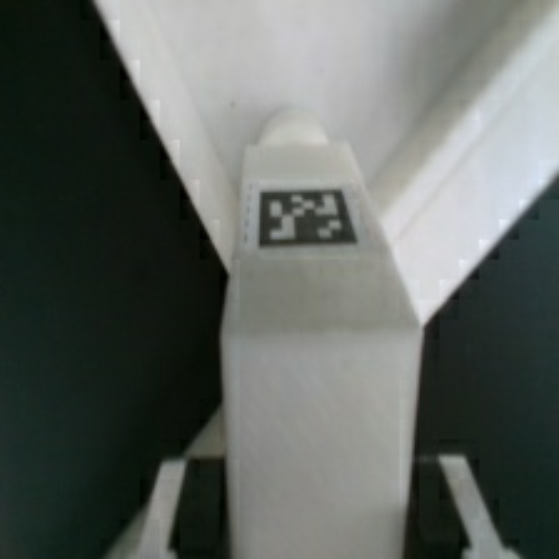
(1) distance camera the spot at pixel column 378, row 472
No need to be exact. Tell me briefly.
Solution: It's 0.07 m away.
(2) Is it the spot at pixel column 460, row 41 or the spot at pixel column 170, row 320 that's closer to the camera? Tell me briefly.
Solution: The spot at pixel column 460, row 41 is nearer the lens.
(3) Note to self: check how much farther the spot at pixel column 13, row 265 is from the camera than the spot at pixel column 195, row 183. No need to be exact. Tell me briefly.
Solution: by 0.04 m
